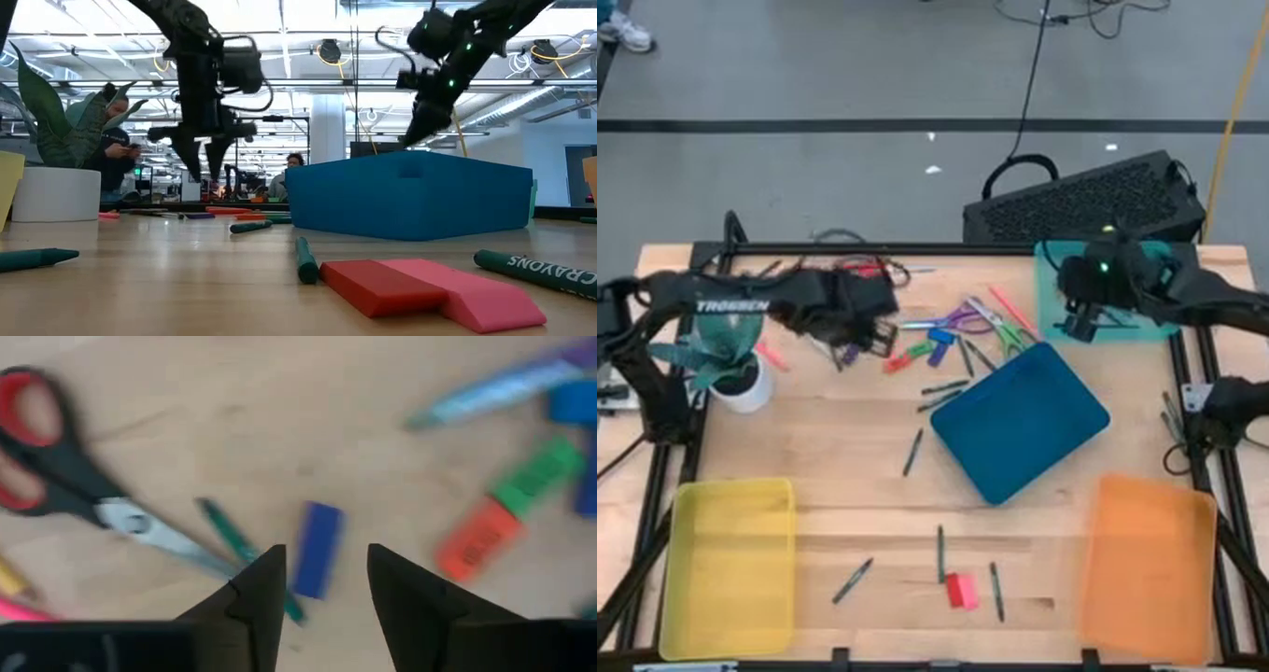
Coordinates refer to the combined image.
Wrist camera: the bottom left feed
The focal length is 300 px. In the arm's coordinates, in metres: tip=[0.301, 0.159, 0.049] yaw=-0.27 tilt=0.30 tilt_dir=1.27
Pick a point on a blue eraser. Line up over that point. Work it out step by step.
Blue eraser: pixel (317, 550)
Spot straight below the gripper: (319, 537)
Offset right in the image ≈ -0.001 m
Offset up in the image ≈ -0.008 m
Image right, in the arm's axes = (cos(yaw), sin(yaw)) = (cos(-0.27), sin(-0.27)) = (0.964, -0.267)
Image up, in the arm's axes = (-sin(yaw), cos(yaw)) = (0.267, 0.964)
Move = offset right × image right + offset up × image up = -0.001 × (0.964, -0.267) + (-0.008) × (0.267, 0.964) = (-0.003, -0.007) m
New position = tip + move = (0.301, 0.159) + (-0.003, -0.007) = (0.298, 0.152) m
Length of the move = √((-0.003)² + (-0.007)²) = 0.008 m
Lined up to begin with (within 0.02 m)? 0.008 < 0.02, so yes
